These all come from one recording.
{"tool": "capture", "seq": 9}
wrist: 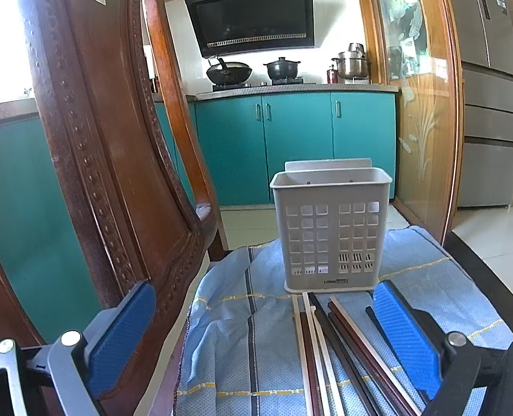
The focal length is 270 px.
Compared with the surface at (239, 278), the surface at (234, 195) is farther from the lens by 1340 millimetres.
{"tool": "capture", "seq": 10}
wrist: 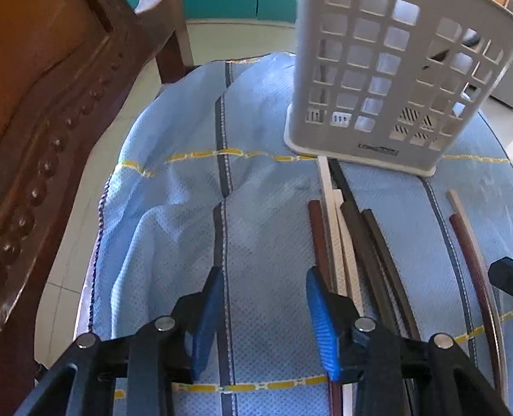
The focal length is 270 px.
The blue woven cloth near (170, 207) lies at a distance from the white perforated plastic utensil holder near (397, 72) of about 168 millimetres.
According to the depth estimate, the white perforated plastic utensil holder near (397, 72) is 129 millimetres from the camera.
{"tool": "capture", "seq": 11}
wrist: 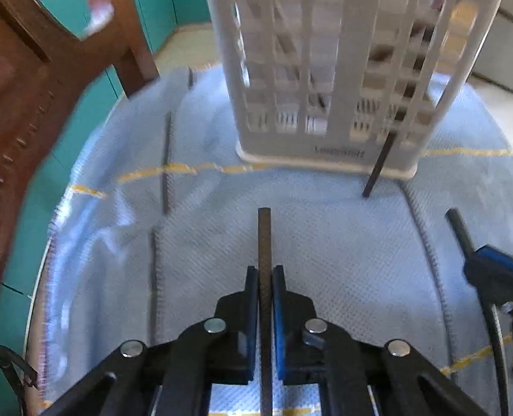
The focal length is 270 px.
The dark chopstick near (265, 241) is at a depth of 144 millimetres.
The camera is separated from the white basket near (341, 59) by 118 millimetres.
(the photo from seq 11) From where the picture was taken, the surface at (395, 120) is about 145 millimetres away.
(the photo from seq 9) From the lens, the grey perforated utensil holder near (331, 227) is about 299 millimetres away.
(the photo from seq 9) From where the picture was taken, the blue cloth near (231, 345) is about 270 millimetres away.
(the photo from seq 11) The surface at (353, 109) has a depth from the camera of 147 millimetres.
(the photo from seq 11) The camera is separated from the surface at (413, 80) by 117 millimetres.
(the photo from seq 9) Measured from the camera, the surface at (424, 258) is 366 millimetres away.
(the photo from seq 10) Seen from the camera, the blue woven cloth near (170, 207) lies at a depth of 174 millimetres.
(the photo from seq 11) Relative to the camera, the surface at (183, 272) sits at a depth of 151 millimetres.
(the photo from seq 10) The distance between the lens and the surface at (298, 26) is 124 millimetres.
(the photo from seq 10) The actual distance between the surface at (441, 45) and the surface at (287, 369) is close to 201 millimetres.
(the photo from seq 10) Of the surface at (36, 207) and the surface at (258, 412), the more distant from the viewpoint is the surface at (258, 412).
